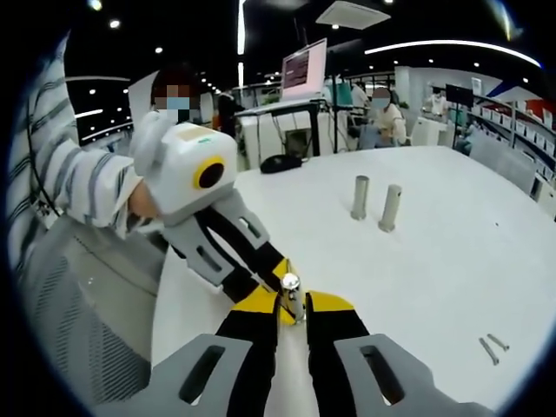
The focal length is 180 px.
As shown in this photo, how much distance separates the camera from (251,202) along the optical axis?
345mm

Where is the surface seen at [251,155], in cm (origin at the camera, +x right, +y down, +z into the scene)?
(-40.5, -65.4, 199.1)

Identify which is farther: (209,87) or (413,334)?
(209,87)

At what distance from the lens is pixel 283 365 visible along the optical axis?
0.12 metres

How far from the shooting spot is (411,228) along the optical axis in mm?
233

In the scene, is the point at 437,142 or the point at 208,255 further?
the point at 437,142

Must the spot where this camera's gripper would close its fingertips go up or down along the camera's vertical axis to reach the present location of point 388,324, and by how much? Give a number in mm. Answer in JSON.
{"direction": "down", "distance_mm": 42}

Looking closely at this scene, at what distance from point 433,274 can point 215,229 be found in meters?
0.25

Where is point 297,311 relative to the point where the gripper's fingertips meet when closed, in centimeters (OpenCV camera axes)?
(0.4, 1.9, 1.0)

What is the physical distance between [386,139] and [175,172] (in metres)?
2.16

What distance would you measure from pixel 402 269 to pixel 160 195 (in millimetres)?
248

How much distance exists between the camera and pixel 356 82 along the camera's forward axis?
13.514ft

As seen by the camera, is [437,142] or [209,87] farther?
[209,87]

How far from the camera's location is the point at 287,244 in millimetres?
242

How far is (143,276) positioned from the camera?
0.19 m

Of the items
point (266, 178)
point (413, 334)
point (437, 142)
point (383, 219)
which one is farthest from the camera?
point (437, 142)

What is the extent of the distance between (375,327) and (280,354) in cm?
8.9

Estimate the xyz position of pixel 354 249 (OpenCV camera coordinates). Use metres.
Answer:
(0.084, 0.046, 0.219)

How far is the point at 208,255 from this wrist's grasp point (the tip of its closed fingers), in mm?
73

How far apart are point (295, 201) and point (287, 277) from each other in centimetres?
22.0

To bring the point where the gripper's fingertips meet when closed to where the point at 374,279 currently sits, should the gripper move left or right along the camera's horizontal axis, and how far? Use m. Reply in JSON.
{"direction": "right", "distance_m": 0.092}

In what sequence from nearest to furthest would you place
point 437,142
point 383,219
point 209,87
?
point 383,219 < point 437,142 < point 209,87

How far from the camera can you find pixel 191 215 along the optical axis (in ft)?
0.46

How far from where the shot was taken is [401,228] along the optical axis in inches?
9.32

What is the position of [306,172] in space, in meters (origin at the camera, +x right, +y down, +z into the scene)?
(0.046, -0.099, 0.444)

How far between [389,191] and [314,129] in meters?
0.65

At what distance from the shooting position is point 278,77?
4342mm
